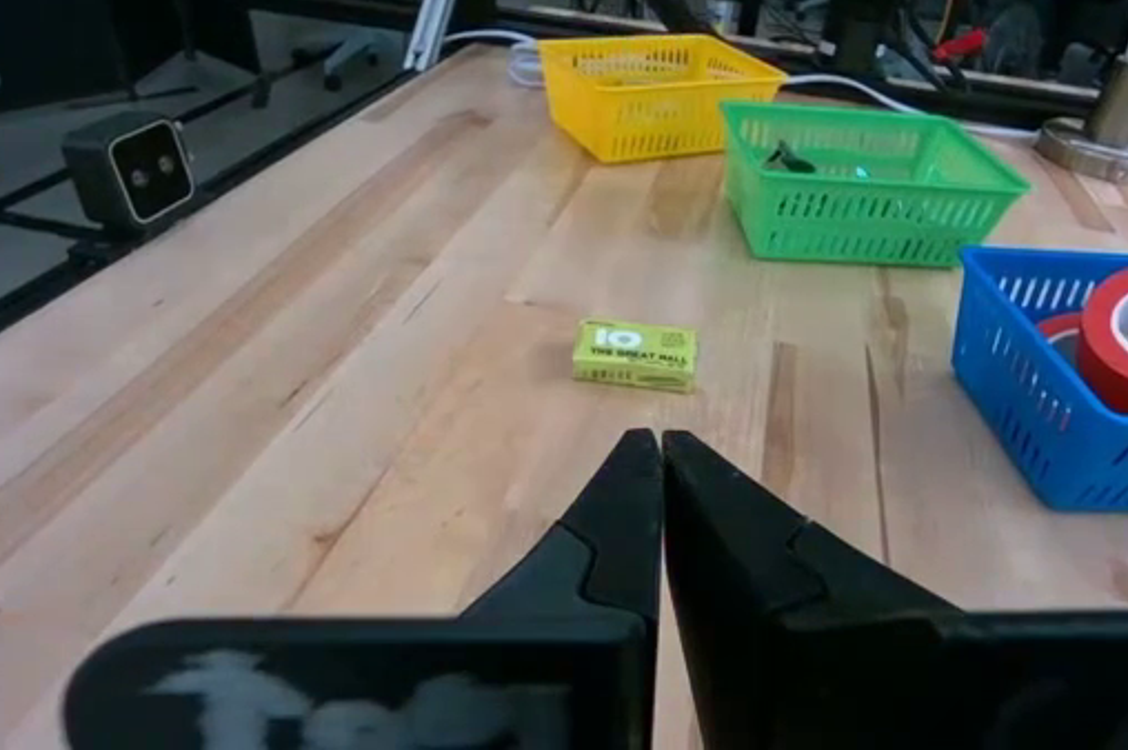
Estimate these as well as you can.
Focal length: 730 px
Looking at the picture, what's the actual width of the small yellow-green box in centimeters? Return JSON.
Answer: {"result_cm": 2.7}
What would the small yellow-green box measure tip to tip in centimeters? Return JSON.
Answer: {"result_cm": 5.2}
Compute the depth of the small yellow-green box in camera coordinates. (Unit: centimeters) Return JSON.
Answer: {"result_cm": 31.0}
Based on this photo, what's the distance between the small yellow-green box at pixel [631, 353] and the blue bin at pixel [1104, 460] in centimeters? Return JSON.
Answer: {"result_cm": 17.6}
